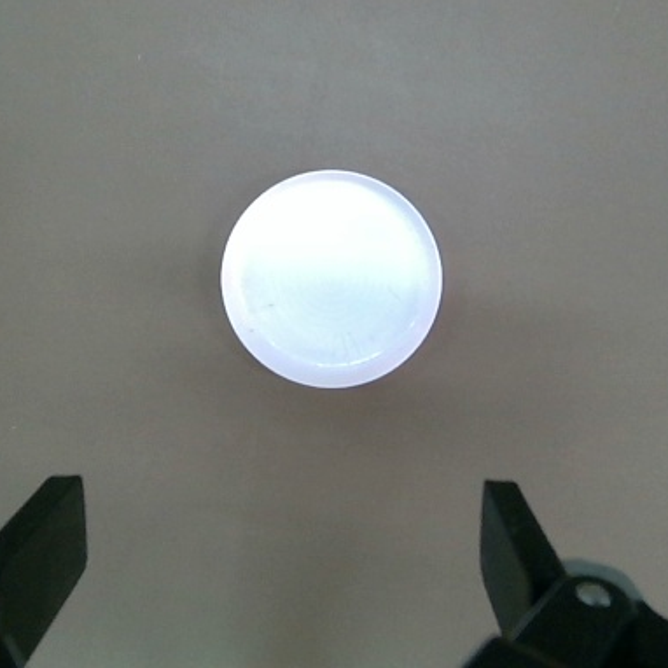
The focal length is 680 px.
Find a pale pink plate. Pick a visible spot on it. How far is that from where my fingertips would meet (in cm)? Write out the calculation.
Where the fingertips would meet: pixel (290, 497), depth: about 16.4 cm
Pale pink plate: pixel (331, 278), depth: about 57.8 cm
Ahead = object depth - fingertip depth = 57.8 - 16.4 = 41.4 cm
Right of the fingertips: about 0.8 cm
Down from the fingertips: about -3.6 cm
Distance = sqrt(ahead^2 + right^2 + down^2) = sqrt(41.4^2 + 0.8^2 + (-3.6)^2) = 41.6 cm
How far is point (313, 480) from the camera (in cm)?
60.9
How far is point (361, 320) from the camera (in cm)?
58.1
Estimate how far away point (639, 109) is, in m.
0.56
